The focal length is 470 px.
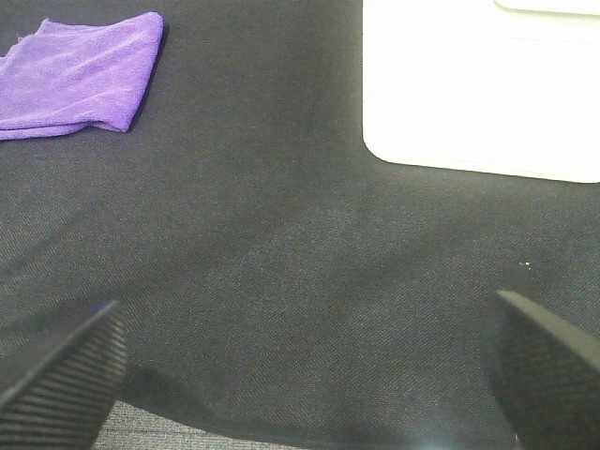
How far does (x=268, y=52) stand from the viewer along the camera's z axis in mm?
528

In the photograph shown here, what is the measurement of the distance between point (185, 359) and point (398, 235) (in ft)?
0.64

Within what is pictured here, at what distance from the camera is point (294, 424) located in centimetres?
31.7

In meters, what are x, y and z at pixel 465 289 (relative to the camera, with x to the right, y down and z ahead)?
(0.129, 0.063, 0.368)

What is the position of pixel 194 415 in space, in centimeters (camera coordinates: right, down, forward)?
(-7.2, 14.1, 32.2)

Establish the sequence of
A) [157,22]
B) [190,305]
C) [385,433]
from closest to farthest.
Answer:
[385,433] < [190,305] < [157,22]

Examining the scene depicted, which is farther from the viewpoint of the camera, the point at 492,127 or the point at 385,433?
the point at 492,127

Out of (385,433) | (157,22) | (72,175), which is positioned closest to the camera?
(385,433)

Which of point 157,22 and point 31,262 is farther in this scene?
point 157,22

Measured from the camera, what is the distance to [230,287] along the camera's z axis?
1.223 feet

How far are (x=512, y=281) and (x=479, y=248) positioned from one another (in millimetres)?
35

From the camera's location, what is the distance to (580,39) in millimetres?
289

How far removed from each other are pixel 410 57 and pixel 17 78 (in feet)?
1.36

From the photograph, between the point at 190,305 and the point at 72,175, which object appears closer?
the point at 190,305

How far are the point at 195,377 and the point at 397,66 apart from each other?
0.27m

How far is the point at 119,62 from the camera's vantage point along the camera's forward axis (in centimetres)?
51.6

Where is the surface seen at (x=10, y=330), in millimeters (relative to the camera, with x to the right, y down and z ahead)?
(-218, 92, 357)

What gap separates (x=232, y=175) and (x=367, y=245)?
0.461 feet

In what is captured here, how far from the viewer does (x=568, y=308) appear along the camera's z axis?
35.8cm

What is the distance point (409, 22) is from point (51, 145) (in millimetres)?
351

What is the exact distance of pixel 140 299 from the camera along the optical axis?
0.37 m

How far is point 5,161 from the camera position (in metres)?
0.45

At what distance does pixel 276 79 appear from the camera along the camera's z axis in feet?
1.66
